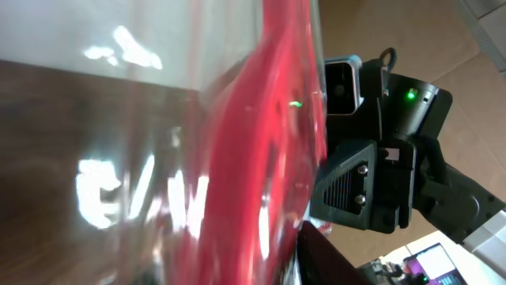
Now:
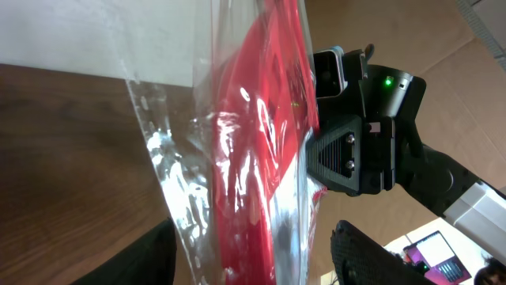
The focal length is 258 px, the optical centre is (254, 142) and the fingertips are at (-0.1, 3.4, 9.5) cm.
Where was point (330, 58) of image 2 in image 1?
[346, 71]
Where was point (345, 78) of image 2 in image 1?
[361, 94]
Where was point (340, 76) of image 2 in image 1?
[355, 91]
